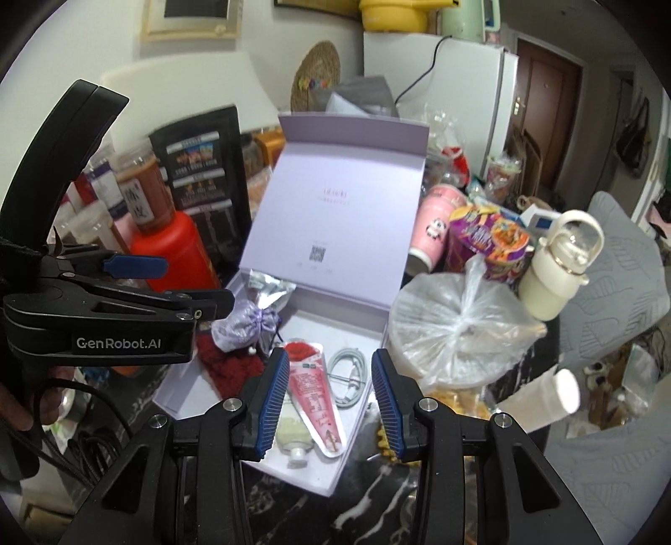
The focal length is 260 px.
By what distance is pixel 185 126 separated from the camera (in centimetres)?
26.4

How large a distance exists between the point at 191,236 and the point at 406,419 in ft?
1.06

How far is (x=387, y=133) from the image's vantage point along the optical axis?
12.01 inches

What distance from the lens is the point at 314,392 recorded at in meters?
0.28

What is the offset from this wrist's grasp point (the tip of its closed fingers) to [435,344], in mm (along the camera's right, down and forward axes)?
(100, 19, 99)

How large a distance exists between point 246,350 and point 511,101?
0.91 m

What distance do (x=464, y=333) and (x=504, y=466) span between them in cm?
20.1

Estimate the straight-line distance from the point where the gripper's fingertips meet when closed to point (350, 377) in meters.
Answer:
0.19

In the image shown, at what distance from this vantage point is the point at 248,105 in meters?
0.42

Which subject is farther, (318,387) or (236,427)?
(318,387)

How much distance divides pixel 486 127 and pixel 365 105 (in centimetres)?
50.0

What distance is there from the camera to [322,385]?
0.28 metres

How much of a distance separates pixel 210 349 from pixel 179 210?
21.9 centimetres

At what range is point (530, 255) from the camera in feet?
1.09

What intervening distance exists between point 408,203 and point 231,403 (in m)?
0.31

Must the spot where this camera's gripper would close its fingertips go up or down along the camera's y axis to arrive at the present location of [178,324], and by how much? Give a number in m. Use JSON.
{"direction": "up", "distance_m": 0.021}

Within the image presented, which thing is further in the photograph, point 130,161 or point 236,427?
point 130,161

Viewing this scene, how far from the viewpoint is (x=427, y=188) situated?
1.534 ft

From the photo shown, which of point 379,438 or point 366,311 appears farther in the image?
point 366,311

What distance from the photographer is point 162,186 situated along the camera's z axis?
9.99 inches

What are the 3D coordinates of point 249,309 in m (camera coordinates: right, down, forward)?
(-0.088, 0.025, 0.273)

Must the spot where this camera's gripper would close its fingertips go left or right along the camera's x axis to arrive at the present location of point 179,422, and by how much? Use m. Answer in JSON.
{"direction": "left", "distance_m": 0.052}

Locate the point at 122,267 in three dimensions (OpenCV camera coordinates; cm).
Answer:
(-15.0, -1.4, 14.2)

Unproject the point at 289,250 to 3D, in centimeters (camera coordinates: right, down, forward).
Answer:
(-5.5, -4.8, 34.0)

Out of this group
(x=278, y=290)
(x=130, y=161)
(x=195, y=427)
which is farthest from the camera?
(x=278, y=290)

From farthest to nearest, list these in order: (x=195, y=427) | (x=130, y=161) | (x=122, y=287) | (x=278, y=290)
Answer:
(x=278, y=290) > (x=130, y=161) > (x=122, y=287) > (x=195, y=427)

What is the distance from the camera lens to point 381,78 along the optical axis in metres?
0.33
